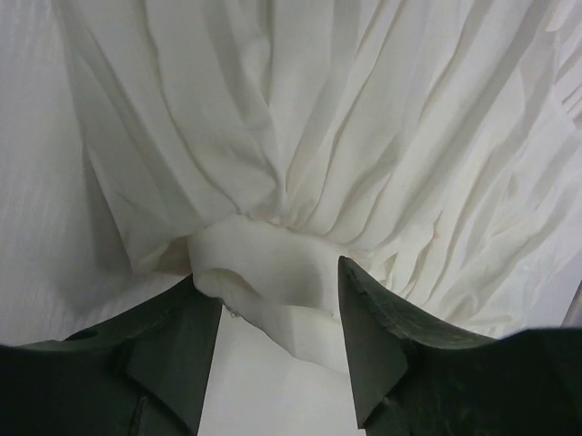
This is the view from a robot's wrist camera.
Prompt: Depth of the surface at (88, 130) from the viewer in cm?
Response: 12.0

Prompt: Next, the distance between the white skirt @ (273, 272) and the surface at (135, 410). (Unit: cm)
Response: 8.0

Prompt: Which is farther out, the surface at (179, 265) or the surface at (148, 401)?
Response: surface at (179, 265)

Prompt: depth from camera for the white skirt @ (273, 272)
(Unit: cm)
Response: 14.4

